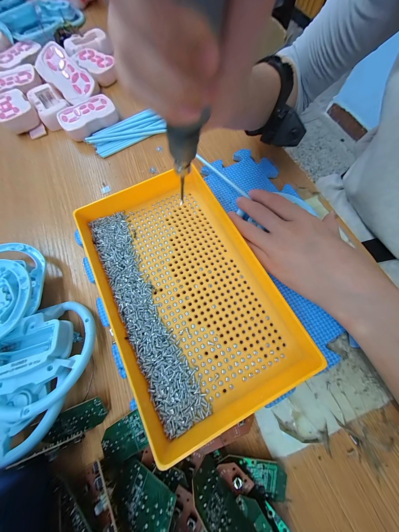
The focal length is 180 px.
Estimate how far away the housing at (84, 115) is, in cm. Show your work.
Edges: (63, 129), (113, 103)
True span: about 9.3 cm
Apparent span = sqrt((113 - 63)^2 + (129 - 103)^2) = 56 px
Distance = focal length * true span / apparent span = 180 * 9.3 / 56 = 29.9 cm
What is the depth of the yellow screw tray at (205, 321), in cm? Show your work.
Edges: (103, 197), (244, 418)
True span: about 26.8 cm
Apparent span = sqrt((244 - 103)^2 + (418 - 197)^2) = 262 px
Distance = focal length * true span / apparent span = 180 * 26.8 / 262 = 18.4 cm
